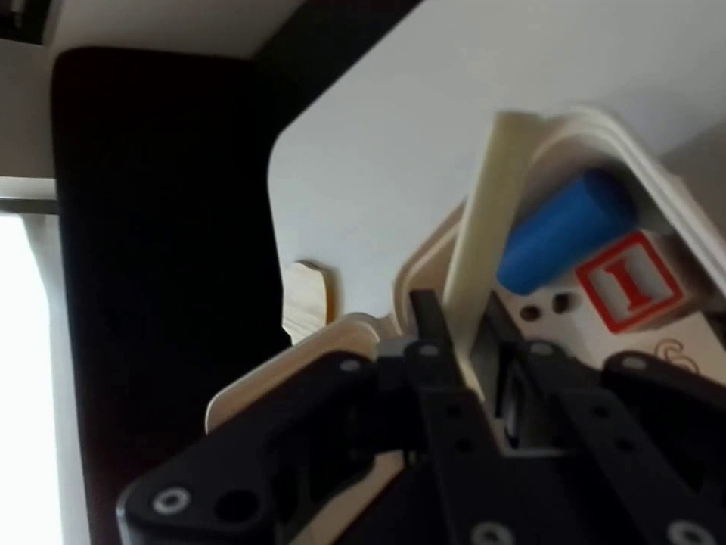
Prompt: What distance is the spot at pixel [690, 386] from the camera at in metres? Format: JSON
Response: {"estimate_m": 0.113}

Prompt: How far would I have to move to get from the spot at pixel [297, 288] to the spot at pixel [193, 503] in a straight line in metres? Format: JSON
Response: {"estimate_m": 0.385}

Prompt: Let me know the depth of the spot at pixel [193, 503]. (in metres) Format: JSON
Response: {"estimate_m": 0.082}

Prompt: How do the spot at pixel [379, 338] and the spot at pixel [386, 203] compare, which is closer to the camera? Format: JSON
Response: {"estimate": "spot at pixel [379, 338]"}

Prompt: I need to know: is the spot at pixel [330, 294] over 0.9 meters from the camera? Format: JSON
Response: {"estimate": false}

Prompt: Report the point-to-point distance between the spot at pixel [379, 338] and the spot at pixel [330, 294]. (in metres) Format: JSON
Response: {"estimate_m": 0.129}

